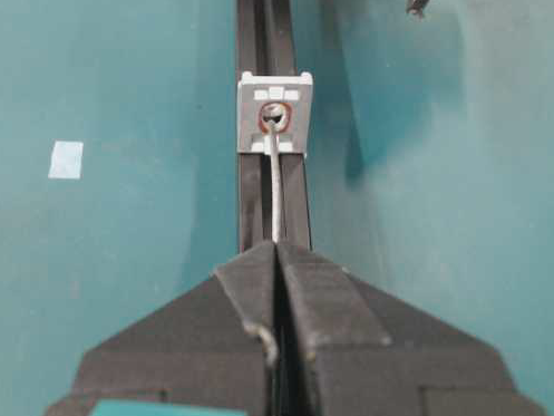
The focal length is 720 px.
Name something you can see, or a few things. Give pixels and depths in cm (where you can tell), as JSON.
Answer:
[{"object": "wire", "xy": [275, 190]}, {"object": "small white block", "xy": [275, 114], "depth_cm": 20.1}]

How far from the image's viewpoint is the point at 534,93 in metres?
0.300

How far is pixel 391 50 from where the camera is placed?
0.311 m

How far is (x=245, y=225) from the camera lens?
19.7 cm

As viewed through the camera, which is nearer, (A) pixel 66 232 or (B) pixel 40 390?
(B) pixel 40 390

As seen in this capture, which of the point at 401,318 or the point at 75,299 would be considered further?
the point at 75,299

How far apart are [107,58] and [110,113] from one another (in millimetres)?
32

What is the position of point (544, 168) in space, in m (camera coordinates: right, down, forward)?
(0.099, -0.014, 0.272)

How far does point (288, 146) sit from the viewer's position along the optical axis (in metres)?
0.211

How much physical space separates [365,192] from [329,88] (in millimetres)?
55

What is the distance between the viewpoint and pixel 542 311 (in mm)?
231

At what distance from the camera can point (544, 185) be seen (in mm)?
267

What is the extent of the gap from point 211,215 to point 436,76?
119 mm

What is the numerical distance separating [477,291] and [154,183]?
114mm

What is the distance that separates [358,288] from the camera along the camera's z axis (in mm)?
111

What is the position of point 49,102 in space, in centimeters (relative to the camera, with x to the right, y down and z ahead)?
(-8.5, -4.0, 27.2)

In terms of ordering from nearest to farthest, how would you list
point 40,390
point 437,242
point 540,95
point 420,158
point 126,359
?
point 126,359 < point 40,390 < point 437,242 < point 420,158 < point 540,95

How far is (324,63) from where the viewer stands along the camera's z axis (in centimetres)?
30.2
